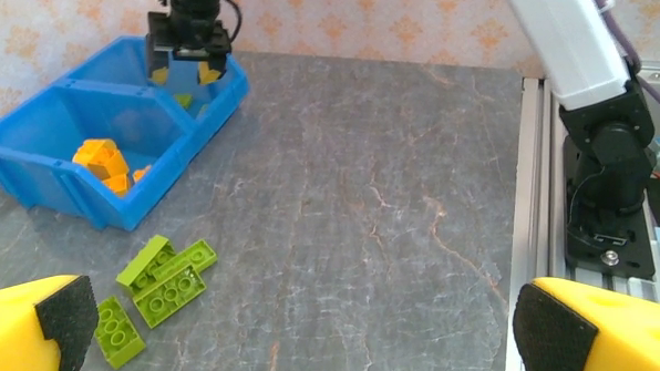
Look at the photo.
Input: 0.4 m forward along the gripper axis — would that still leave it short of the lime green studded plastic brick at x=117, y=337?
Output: No.
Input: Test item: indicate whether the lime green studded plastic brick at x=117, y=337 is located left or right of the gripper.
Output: left
